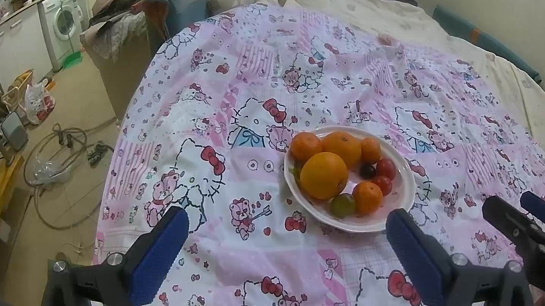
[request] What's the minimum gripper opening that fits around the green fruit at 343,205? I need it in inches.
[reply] 1.3 in.
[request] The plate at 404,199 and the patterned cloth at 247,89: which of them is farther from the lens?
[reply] The patterned cloth.
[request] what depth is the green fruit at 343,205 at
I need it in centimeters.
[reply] 28.4 cm.
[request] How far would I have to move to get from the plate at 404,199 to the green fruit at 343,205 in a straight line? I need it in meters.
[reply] 0.099 m.
